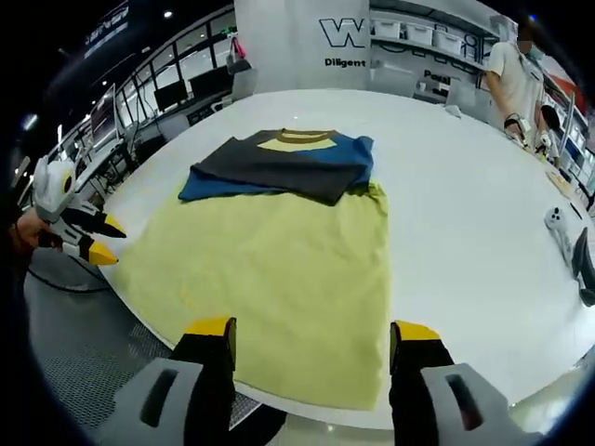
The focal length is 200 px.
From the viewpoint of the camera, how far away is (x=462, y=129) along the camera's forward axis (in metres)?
0.470

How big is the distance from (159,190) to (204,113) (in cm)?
220.0

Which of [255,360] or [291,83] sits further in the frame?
[291,83]

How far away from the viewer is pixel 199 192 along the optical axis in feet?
0.917

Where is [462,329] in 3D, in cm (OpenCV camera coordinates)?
(14.2, 9.0, 12.4)

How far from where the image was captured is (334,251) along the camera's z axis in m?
0.193

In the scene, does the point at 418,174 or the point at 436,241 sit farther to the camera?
the point at 418,174

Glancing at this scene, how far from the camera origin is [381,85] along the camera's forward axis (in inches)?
55.14

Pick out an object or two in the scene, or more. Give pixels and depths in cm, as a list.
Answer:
- yellow template [270,279]: 17.9 cm
- white desk [465,232]: 19.4 cm

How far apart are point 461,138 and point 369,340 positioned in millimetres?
611

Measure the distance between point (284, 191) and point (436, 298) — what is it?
222mm

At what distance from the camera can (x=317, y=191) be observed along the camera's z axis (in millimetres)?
246

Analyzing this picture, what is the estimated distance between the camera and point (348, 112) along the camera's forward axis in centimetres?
50.9

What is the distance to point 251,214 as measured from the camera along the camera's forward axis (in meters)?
0.238

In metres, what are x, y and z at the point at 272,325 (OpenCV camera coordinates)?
(-0.030, 0.078, 0.150)

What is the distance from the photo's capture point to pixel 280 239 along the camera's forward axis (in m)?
0.209

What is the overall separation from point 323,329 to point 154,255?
238 millimetres

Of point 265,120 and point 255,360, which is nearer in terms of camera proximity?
point 255,360
